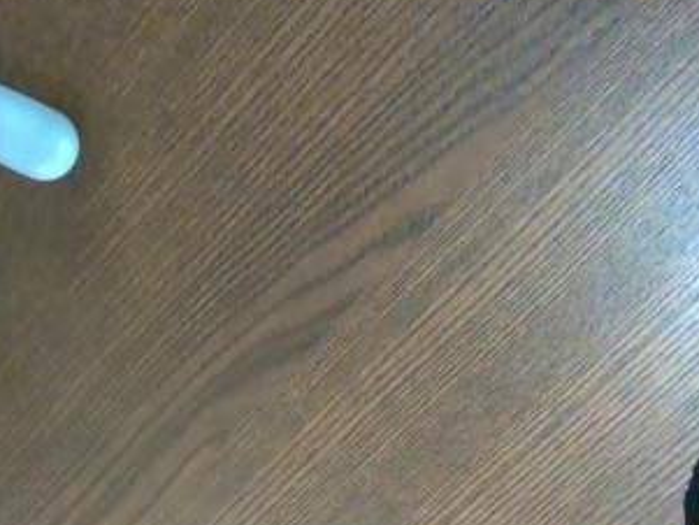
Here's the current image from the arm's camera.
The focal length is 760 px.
Give the depth of point <363, 26> relative to the camera.
a: 6.9 cm b: 3.9 cm c: 21.8 cm d: 12.2 cm
c
Give the depth of point <495, 221> relative to the camera.
a: 12.0 cm b: 23.2 cm c: 44.9 cm
b
Give the depth of point <395, 379> relative to the camera.
a: 12.3 cm b: 24.2 cm
b
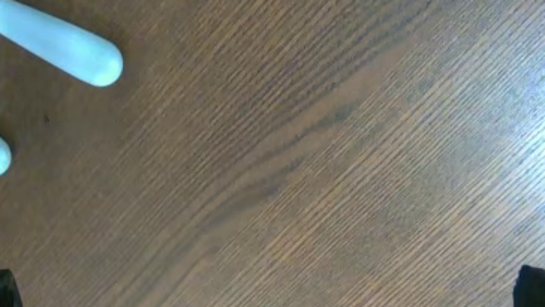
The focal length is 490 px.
Give the depth of point <457, 261> relative to the camera.
a: 12.6 cm b: 24.6 cm
b
Give the depth of point <68, 47> relative to the camera.
a: 5.9 cm b: 14.1 cm c: 9.1 cm d: 21.7 cm
d
Give the depth of point <481, 129> relative to the camera.
a: 22.9 cm b: 13.4 cm
a
